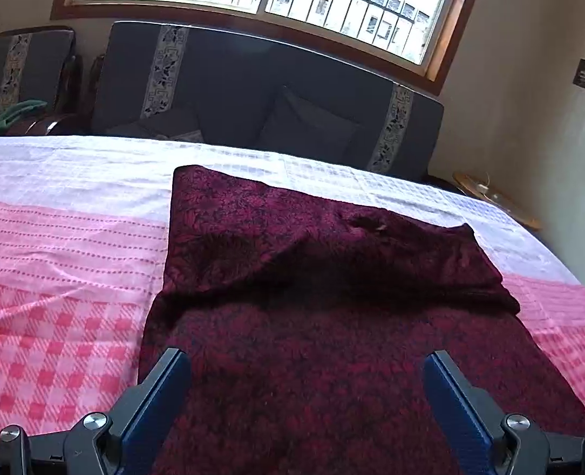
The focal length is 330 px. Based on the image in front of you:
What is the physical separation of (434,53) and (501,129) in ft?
2.156

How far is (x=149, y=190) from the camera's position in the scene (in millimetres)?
398

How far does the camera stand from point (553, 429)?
0.202 meters

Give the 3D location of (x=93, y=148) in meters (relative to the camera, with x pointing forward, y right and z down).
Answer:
(0.464, -0.328, -0.151)

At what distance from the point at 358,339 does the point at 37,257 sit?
30.0 centimetres

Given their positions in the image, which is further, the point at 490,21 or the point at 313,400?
the point at 490,21

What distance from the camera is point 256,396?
0.188 m

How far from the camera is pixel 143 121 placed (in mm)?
1157

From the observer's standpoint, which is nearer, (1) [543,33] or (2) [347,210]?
(2) [347,210]

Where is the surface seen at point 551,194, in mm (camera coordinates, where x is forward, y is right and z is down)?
(1457, 1463, -276)

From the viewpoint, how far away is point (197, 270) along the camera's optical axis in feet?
0.836

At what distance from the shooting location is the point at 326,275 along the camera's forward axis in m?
0.294

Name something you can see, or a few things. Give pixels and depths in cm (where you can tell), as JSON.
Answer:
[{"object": "armchair", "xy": [18, 69]}, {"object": "pink checked cloth", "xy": [7, 285]}, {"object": "dark sofa", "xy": [250, 96], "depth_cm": 122.6}, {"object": "dark red floral garment", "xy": [320, 328], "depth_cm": 25.4}]

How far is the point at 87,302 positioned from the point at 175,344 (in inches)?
3.56

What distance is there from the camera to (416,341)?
27.2 cm

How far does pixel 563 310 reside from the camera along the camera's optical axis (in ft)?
1.478

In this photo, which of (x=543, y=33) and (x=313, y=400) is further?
(x=543, y=33)

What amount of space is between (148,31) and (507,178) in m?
2.099
